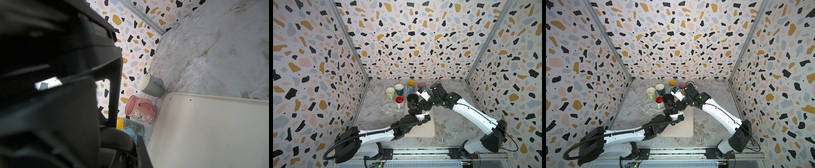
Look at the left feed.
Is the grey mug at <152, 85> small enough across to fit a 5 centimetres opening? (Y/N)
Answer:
N
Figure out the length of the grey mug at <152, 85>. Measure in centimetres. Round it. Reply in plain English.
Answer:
I'd put the grey mug at <152, 85> at 12 centimetres.
